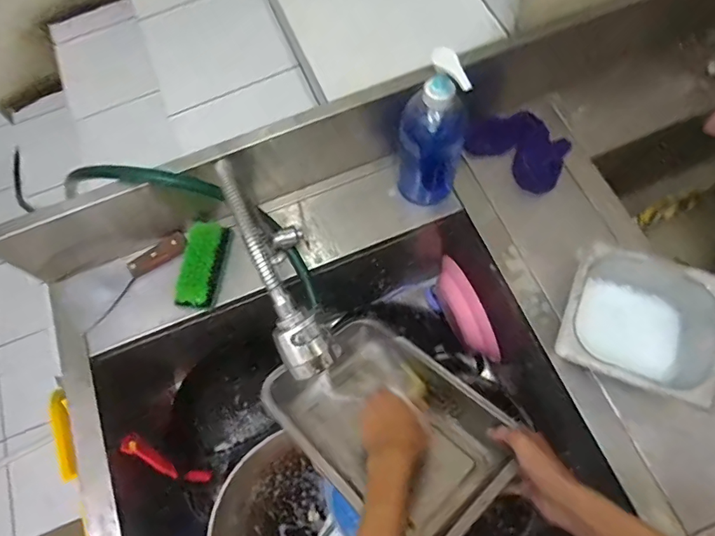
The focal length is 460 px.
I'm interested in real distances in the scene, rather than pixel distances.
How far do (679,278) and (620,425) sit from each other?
19.9cm

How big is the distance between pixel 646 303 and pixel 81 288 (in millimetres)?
796

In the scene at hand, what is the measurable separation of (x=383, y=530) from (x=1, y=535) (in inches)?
56.27

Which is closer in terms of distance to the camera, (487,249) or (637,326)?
(637,326)

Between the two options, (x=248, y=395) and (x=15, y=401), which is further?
(x=15, y=401)

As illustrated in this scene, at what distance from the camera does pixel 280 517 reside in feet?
2.32

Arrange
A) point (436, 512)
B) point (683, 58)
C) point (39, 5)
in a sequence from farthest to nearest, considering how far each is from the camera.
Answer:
point (39, 5), point (683, 58), point (436, 512)

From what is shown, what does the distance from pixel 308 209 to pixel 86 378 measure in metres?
0.40

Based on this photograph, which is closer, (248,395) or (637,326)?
(637,326)

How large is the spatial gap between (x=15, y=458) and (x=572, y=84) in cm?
180.6

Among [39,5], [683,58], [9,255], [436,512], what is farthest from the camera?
[39,5]

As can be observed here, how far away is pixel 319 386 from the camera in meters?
0.70

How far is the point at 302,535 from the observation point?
711mm

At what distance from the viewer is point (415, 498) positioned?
55.9 centimetres

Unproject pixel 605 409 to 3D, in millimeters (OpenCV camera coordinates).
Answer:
(321, 183, 601)

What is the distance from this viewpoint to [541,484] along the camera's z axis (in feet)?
1.64

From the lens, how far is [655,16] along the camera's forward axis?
77.4cm

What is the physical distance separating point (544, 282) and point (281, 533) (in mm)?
544

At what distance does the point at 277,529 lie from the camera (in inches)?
27.67

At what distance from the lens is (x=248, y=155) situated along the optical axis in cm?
69.2

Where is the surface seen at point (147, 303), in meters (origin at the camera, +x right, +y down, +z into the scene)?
(-0.321, 0.055, 0.709)

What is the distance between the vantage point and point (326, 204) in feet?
2.44

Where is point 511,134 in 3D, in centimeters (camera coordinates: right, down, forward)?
(24.5, -21.2, 73.6)
